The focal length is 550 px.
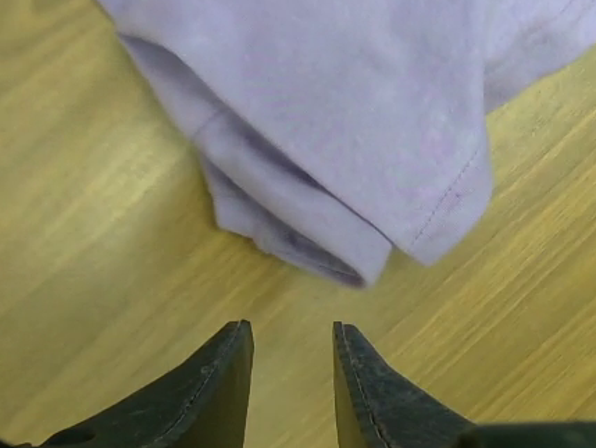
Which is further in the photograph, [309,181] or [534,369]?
[534,369]

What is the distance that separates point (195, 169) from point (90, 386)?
3.62 inches

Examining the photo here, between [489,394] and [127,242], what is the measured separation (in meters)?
0.164

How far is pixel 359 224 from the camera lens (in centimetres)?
17.8

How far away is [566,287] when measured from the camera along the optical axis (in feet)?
0.742

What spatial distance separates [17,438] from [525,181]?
22.3 cm

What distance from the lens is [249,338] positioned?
141 mm

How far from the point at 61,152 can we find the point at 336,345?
0.409 ft

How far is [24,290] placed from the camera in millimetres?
196

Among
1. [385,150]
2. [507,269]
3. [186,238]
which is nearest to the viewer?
[385,150]

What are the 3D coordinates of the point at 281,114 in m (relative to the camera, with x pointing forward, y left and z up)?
(0.175, 0.005, 0.034)

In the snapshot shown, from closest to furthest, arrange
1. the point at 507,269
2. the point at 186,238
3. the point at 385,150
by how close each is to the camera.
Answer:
1. the point at 385,150
2. the point at 186,238
3. the point at 507,269

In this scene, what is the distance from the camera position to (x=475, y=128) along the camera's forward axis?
0.590 ft

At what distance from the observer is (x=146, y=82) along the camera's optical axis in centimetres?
19.1

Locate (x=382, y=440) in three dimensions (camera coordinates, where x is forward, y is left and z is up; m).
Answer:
(0.067, -0.011, -0.028)

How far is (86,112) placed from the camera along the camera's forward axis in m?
0.189

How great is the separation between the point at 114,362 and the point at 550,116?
19.3cm

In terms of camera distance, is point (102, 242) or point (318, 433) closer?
point (102, 242)

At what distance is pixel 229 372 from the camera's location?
10.7 cm

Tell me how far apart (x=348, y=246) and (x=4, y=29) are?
0.131 m

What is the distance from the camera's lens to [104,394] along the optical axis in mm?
206

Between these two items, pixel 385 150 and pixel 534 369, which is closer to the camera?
pixel 385 150

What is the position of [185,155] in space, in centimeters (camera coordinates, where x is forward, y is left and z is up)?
(19.6, 4.0, 2.4)
